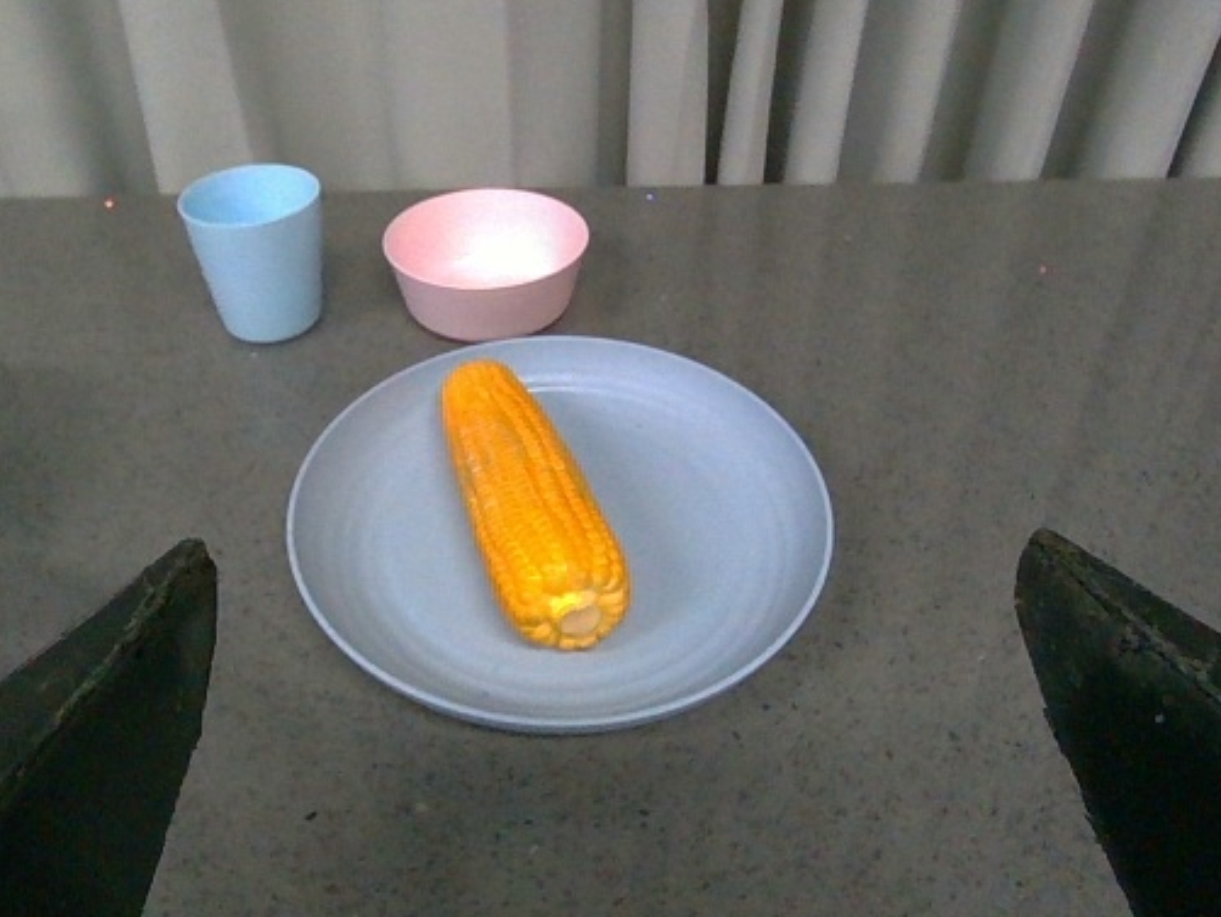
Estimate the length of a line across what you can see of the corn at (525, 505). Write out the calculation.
Real size ≈ 4.7 cm
Edge pixels: (473, 525), (585, 484)
Size in the image = √((585 − 473)² + (525 − 484)²) = 119 px
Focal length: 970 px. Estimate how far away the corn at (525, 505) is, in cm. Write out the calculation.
Depth = focal length × real size / size in the image = 970 × 4.7 / 119 = 38.3 cm
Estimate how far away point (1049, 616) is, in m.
0.094
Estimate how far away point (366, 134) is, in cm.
73.0
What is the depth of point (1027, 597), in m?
0.098
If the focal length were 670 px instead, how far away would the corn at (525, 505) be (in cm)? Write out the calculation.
Depth = focal length × real size / size in the image = 670 × 4.7 / 119 = 26.5 cm
